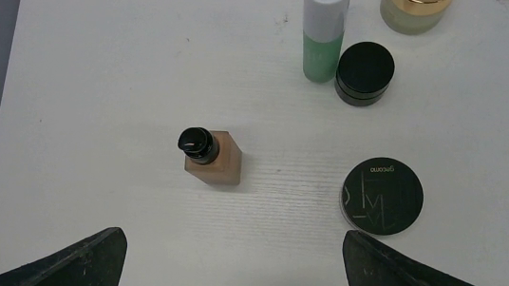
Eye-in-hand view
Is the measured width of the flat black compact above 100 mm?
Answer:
no
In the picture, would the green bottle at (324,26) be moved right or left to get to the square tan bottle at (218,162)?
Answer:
left
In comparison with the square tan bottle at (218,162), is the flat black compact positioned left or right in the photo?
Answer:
right
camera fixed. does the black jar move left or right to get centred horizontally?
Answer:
left
